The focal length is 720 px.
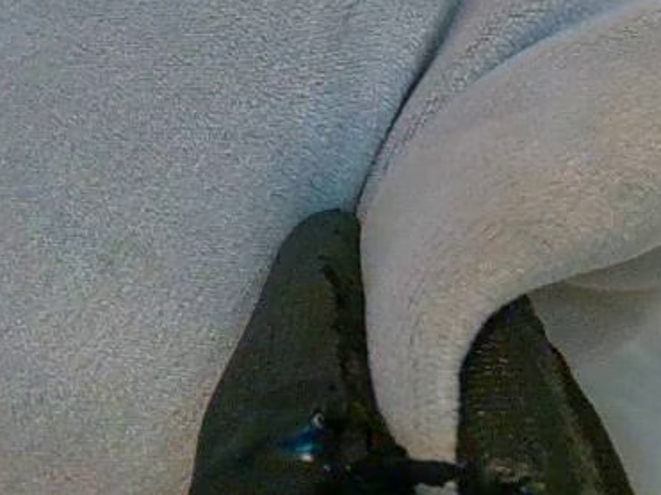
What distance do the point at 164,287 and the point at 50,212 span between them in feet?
0.062

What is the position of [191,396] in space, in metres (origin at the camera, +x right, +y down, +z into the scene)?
(-0.017, 0.018, 0.087)

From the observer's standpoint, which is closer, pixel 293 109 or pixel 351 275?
pixel 351 275

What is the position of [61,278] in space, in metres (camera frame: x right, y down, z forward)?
(-0.034, 0.004, 0.092)

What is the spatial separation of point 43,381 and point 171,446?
1.8 cm

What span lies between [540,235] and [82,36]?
71mm

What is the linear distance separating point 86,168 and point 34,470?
0.125 ft

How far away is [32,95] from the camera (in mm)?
100

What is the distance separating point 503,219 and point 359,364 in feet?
0.062

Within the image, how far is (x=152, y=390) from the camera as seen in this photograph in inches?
3.43

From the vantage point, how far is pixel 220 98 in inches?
3.88

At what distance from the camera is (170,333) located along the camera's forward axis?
90 mm

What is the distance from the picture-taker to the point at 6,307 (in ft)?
0.297

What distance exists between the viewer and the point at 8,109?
0.325ft

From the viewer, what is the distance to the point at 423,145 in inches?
3.46

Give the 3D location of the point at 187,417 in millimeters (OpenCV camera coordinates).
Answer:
(-17, 20, 86)

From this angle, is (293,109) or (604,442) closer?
(604,442)

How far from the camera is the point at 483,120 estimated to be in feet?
0.267

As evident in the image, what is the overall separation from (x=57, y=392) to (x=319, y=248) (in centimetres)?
3.6

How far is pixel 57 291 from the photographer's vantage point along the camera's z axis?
0.300 feet

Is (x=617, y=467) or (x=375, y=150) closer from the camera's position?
(x=617, y=467)
